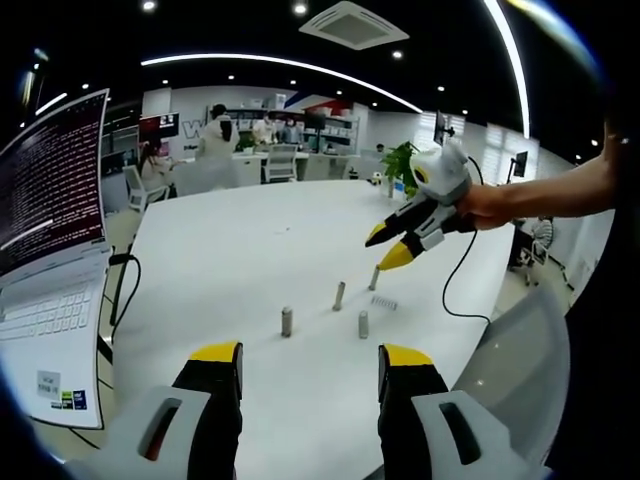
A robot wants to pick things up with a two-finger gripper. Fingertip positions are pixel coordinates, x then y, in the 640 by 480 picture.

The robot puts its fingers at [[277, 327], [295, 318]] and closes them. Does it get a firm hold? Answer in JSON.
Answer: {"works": true}

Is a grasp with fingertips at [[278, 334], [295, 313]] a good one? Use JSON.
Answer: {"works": true}

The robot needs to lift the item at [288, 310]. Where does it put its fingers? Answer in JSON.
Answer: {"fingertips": [[280, 316], [294, 331]]}

